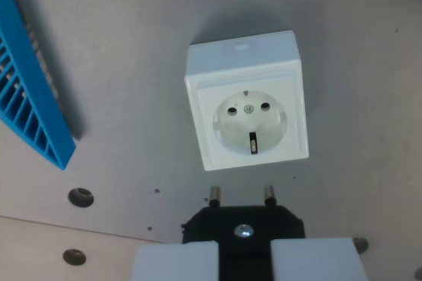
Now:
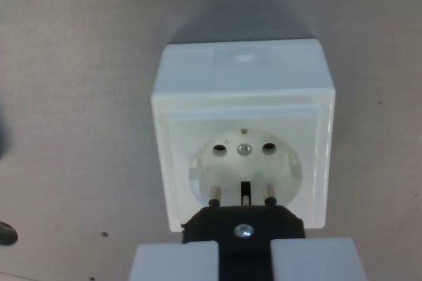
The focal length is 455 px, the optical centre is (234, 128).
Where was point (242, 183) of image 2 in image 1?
[250, 133]
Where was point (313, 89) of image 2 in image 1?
[287, 61]
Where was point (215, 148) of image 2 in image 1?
[229, 110]
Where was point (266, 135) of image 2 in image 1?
[261, 95]
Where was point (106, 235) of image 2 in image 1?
[158, 191]
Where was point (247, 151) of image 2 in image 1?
[251, 110]
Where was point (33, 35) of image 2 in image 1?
[100, 48]
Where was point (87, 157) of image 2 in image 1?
[140, 132]
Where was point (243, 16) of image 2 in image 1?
[239, 20]
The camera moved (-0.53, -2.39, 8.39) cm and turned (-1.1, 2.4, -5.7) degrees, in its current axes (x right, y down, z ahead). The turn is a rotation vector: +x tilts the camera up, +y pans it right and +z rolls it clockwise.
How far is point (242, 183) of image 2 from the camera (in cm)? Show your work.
Same point in image 1: (250, 133)
Lens distortion: small
Without the rotation = (250, 133) rotated by (1.1, -2.4, 5.7) degrees = (231, 125)
Parallax in y = 125 − 183 = -58 px
Pixels from centre = 125 − 128 = -3 px
Depth = (focal length × move down − pixels from centre × move ahead) / parallax = (455 × (-2.39) − (-3) × 8.39) / (-58) = (-1087.45 − (-25.17)) / (-58) = -1062.28 / (-58) = 18.3 cm
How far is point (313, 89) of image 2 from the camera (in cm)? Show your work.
Same point in image 1: (287, 61)
Lens distortion: small
Without the rotation = (287, 61) rotated by (1.1, -2.4, 5.7) degrees = (275, 57)
Parallax in x = 275 − 313 = -38 px
Pixels from centre = 275 − 234 = 41 px
Depth = (focal length × move right − pixels from centre × move ahead) / parallax = (455 × (-0.53) − 41 × 8.39) / (-38) = (-241.15 − 343.99) / (-38) = -585.14 / (-38) = 15.4 cm
